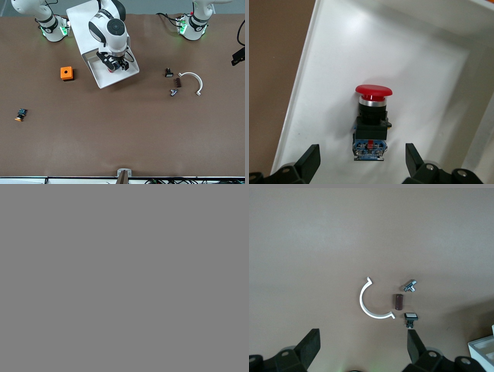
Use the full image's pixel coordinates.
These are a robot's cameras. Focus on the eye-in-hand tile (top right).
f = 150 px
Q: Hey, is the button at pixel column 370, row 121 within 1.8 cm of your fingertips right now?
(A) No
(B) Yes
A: (A) No
